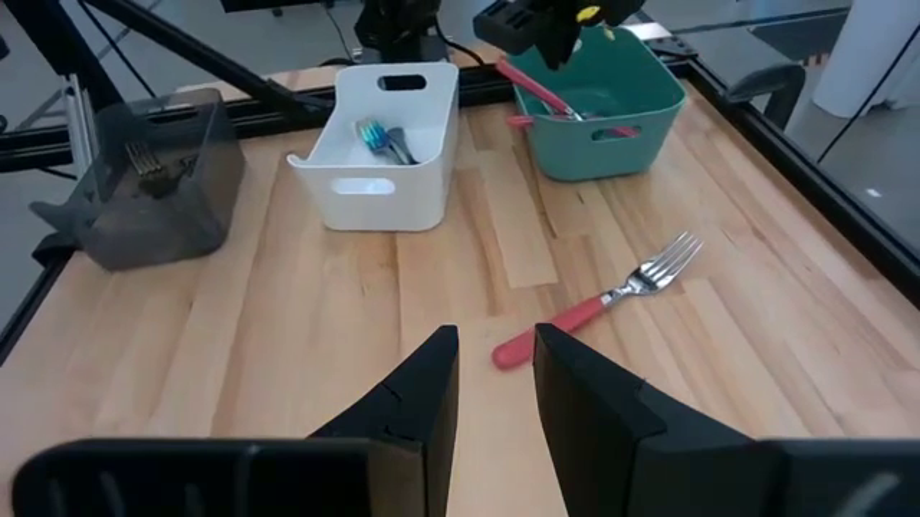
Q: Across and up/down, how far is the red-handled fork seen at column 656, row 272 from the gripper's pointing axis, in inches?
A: 6.1 in right; 3.5 in down
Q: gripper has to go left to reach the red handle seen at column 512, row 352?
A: no
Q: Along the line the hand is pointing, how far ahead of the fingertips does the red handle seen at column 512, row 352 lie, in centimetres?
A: 20.2 cm
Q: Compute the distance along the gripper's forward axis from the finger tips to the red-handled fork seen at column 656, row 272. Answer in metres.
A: 0.263 m
